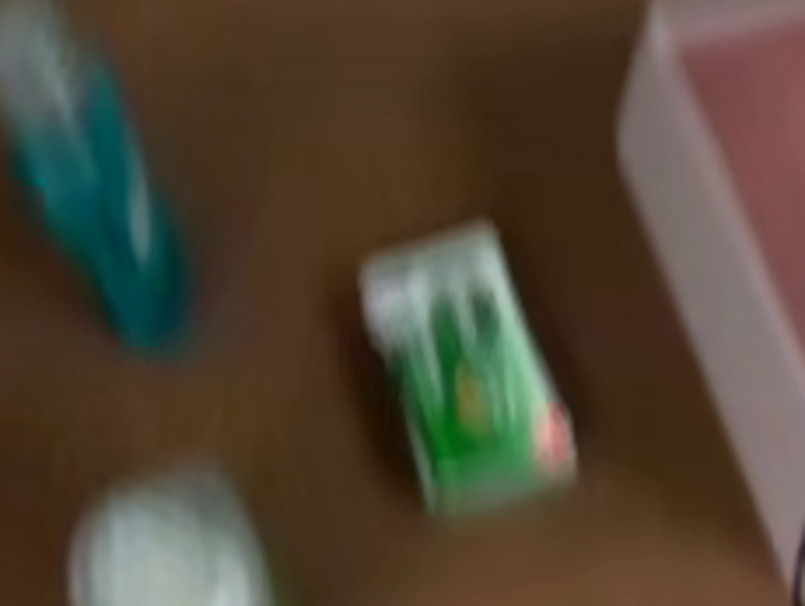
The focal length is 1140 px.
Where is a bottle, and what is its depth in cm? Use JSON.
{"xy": [40, 71], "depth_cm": 35.1}
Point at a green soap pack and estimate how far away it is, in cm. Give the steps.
Pixel: (484, 411)
Opposite edges: (400, 392), (533, 348)
Span in pixels = √((533 − 400)² + (392 − 348)²) = 140 px
Physical span ≈ 5.2 cm
Distance from the camera = focal length × physical span ÷ span in pixels = 1140 × 5.2 ÷ 140 = 42.3 cm
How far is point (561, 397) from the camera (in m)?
0.44
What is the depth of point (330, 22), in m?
0.55
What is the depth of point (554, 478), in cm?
42.7
